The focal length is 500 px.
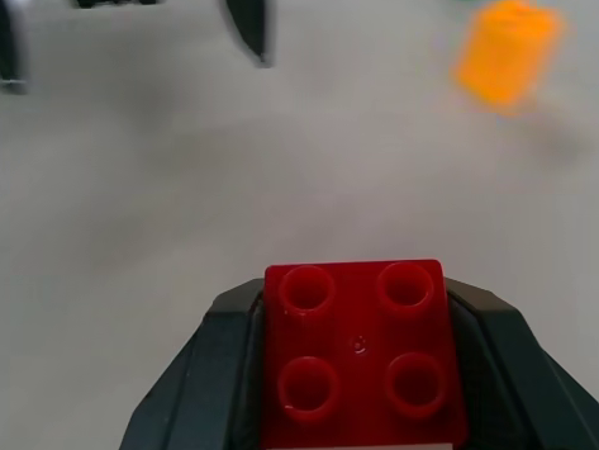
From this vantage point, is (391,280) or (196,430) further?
(391,280)

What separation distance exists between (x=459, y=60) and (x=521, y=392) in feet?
0.82

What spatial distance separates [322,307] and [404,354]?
1.5cm

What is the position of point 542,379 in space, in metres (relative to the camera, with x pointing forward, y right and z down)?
(0.061, 0.031, 0.020)

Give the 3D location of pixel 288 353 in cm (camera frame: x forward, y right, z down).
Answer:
(8.0, -0.2, 2.1)

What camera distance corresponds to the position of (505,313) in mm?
73

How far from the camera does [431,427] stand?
0.237 feet

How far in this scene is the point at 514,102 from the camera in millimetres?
257

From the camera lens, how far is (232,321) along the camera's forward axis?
2.95 inches

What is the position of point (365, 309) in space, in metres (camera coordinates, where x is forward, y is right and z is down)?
(0.082, 0.011, 0.014)

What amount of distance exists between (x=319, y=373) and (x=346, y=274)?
0.059 ft

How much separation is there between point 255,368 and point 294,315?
0.040 ft

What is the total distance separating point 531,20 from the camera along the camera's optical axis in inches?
9.22

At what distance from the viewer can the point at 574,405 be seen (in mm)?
58

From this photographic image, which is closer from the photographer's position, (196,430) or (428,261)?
(196,430)

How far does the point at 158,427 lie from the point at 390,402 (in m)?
0.03

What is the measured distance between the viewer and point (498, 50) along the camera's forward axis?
0.23m

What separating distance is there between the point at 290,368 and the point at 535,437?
35mm

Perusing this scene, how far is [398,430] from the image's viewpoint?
0.07 meters

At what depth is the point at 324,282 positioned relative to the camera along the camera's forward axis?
84 millimetres
